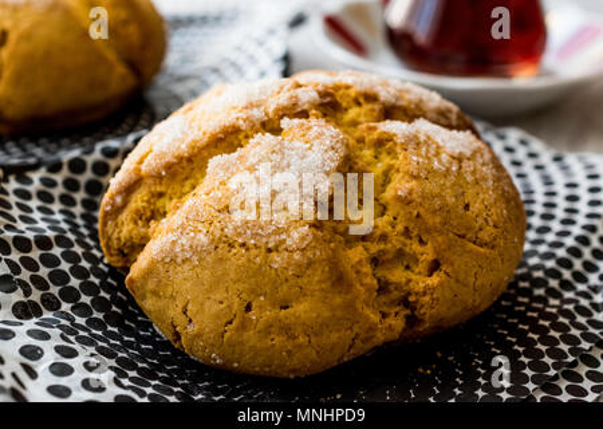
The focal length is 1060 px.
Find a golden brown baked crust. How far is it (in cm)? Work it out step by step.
Pixel: (314, 262)
Edges: (101, 237), (519, 209)
Span in the image = sqrt((519 - 101)^2 + (237 - 209)^2) = 419 px
True span ≈ 9.0 cm
Distance = focal length * true span / span in the image = 1060 * 9.0 / 419 = 22.8 cm
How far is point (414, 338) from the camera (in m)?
0.23
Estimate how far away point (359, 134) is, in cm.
23.8
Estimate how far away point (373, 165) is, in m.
0.23
